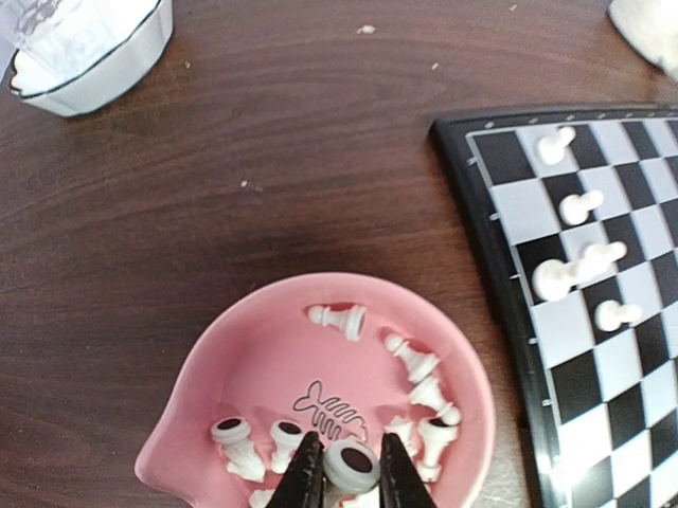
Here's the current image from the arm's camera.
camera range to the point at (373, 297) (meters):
0.142
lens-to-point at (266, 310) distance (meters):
0.143
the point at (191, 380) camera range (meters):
0.127
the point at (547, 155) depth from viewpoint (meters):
0.170
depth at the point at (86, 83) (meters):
0.162
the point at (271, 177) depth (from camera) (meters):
0.186
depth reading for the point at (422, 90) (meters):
0.202
